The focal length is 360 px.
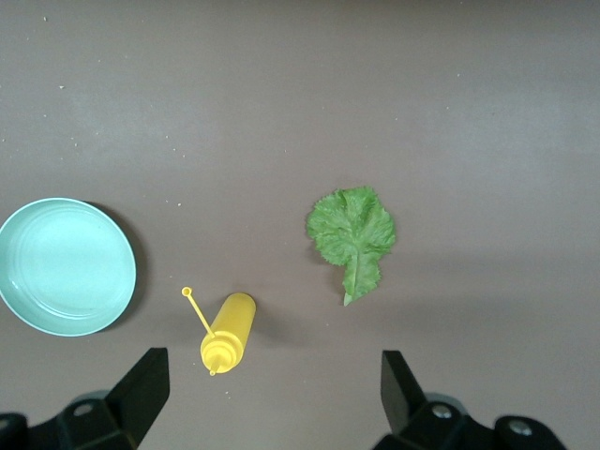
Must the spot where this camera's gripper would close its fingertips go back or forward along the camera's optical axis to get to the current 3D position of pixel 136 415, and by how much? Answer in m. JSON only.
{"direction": "back", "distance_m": 0.043}

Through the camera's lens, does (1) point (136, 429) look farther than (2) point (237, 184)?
No

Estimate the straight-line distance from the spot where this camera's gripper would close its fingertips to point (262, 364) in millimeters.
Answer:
416

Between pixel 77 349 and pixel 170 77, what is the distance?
425mm

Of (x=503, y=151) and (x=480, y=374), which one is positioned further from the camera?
(x=480, y=374)

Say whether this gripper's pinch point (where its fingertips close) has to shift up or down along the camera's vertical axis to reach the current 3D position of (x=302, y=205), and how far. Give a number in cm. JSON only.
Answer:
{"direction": "up", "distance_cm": 8.9}

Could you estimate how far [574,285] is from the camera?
536 millimetres

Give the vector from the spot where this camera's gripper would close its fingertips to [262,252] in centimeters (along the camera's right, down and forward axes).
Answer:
(-4.8, -2.2, 36.2)

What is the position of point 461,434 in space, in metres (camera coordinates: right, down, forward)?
(0.043, 0.056, 0.096)

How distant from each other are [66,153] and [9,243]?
0.15 metres

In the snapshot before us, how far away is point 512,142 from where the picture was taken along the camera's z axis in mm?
508

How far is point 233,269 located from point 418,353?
0.31m

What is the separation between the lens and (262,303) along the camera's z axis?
536 millimetres

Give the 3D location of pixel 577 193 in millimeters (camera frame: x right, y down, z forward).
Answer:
(396, -47, 518)

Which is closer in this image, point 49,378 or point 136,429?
point 136,429

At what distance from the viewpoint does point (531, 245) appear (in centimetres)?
52.7

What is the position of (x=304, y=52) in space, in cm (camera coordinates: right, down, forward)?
(0.2, -23.7, 49.0)

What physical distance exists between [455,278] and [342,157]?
243mm

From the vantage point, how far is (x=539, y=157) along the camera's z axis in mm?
511

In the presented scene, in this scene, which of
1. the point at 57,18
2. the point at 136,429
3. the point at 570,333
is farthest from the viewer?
the point at 570,333

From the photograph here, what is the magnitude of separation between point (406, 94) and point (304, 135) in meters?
0.15

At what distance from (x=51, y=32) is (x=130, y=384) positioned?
55.8 cm

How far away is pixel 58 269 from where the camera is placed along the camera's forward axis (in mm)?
522

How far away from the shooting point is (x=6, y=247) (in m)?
0.51

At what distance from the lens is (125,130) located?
1.647 ft

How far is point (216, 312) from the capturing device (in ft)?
1.76

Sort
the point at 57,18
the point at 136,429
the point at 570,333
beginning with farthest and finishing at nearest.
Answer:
the point at 570,333, the point at 57,18, the point at 136,429
